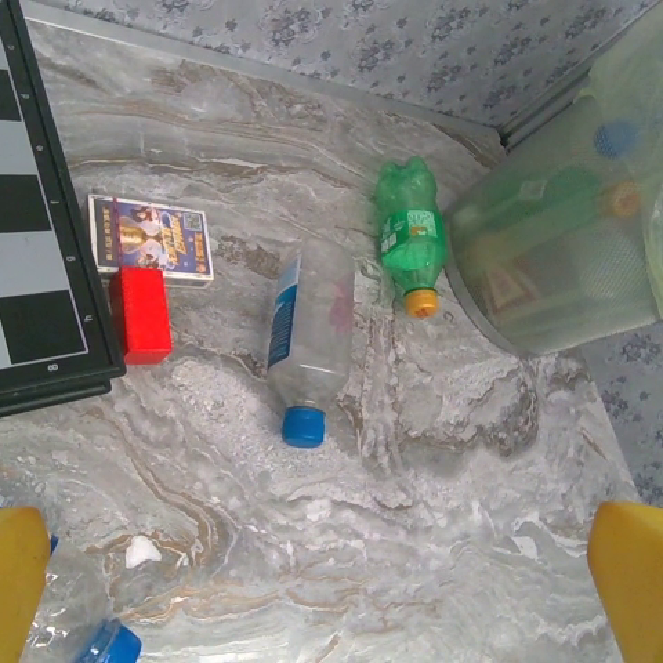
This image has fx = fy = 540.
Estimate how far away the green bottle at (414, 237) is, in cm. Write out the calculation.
Physical span: about 6.2 cm
Opposite edges: (379, 241), (445, 235)
Span in the image = sqrt((445 - 379)^2 + (241 - 235)^2) = 66 px
Distance = focal length * physical span / span in the image = 540 * 6.2 / 66 = 50.7 cm
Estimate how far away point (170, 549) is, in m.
0.34
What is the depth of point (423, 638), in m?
0.41
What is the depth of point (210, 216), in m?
0.45
